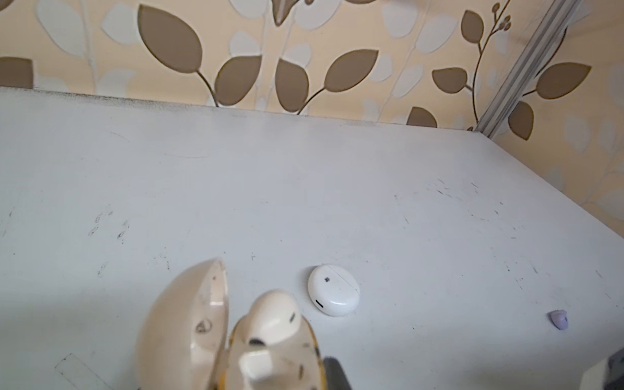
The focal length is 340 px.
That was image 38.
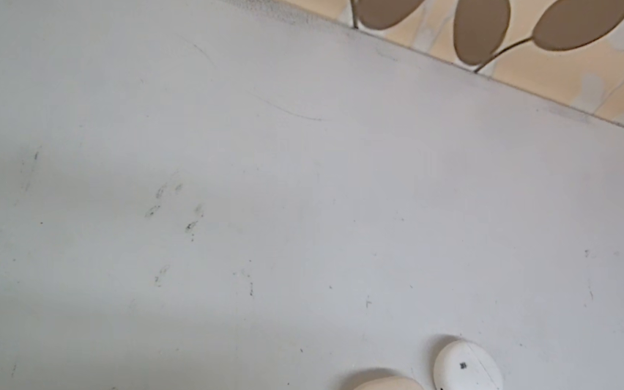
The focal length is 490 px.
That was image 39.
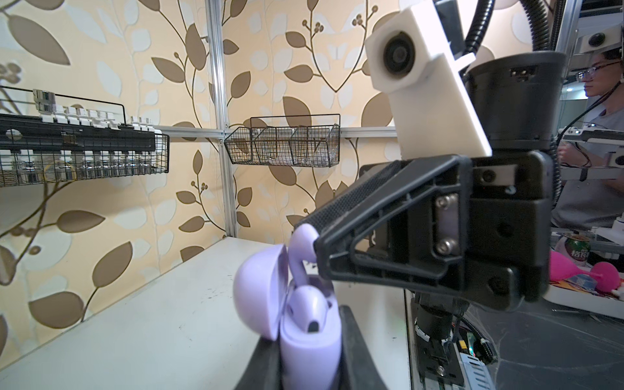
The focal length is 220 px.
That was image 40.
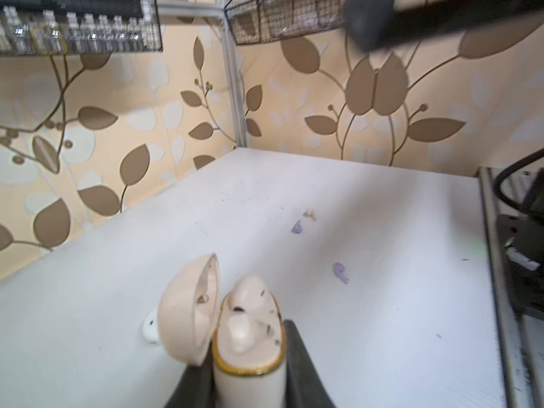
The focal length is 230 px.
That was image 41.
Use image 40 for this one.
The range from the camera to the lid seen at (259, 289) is 6.9 centimeters.
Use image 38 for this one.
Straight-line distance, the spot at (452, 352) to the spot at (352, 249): 13.1 centimeters.
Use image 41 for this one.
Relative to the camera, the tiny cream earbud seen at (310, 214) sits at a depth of 48.4 centimeters.
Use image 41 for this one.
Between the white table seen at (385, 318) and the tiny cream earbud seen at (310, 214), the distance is 22.9 centimeters.
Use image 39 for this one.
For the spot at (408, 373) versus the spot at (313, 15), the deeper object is the spot at (313, 15).
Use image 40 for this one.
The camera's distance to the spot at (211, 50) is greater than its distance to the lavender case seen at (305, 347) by 77.2 centimeters.
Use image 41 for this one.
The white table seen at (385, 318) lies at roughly 29.4 centimeters from the camera.
